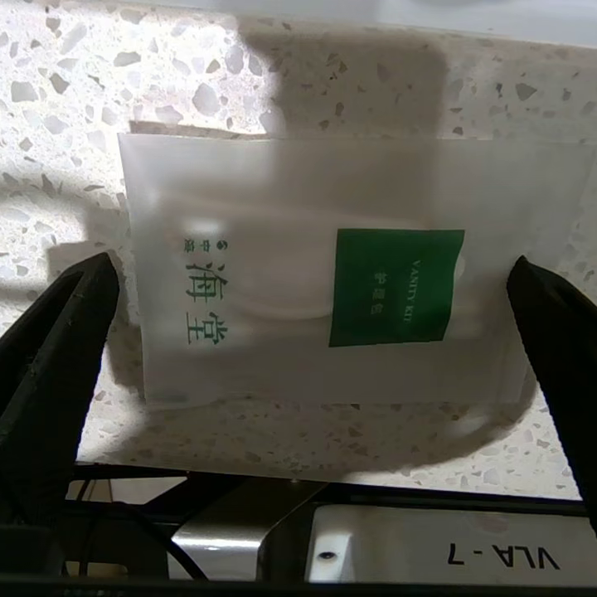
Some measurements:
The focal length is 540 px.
- Tell me the distance between the camera and the green label. Answer in centimeters. Roughly is fine.
- 12 cm
- Looking at the green label, how wide is it, in centimeters? Roughly is fine.
- 3 cm
- Between the plain white packet at 242,206 and the green label at 393,279, how far is it, in centimeters? Roughly is fine.
- 4 cm
